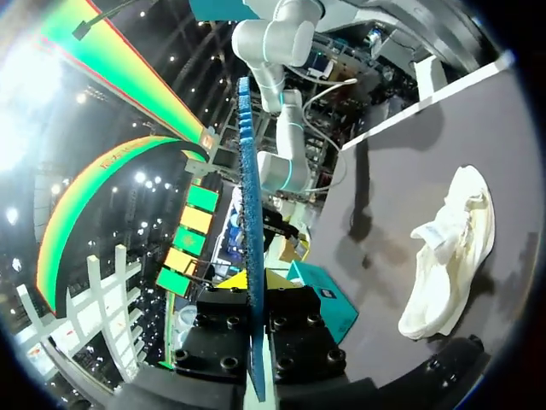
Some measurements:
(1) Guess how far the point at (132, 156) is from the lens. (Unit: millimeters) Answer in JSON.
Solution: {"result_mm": 3641}
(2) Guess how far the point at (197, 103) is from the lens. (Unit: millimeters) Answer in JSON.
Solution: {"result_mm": 5251}
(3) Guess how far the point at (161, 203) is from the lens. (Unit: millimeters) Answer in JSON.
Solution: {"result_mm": 5638}
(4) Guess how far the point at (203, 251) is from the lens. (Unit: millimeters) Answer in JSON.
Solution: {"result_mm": 6788}
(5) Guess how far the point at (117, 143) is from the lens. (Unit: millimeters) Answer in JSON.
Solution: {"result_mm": 3256}
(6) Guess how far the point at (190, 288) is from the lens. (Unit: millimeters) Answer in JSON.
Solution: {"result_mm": 6189}
